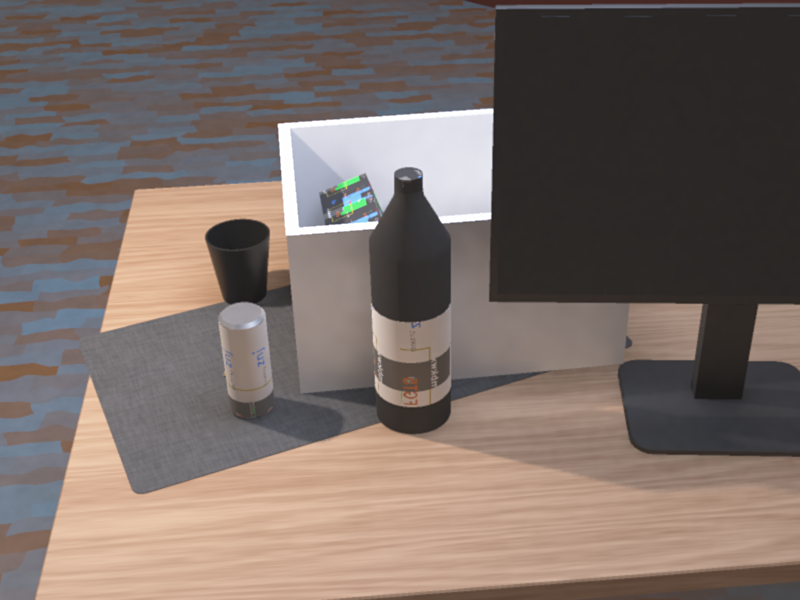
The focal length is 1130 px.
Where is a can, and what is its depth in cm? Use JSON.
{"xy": [247, 360], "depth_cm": 128.1}
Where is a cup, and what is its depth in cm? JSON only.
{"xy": [240, 265], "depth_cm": 149.0}
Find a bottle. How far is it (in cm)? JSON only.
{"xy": [411, 310], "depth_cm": 120.8}
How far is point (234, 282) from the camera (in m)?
1.509
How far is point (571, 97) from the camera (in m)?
1.122
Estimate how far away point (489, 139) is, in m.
1.534
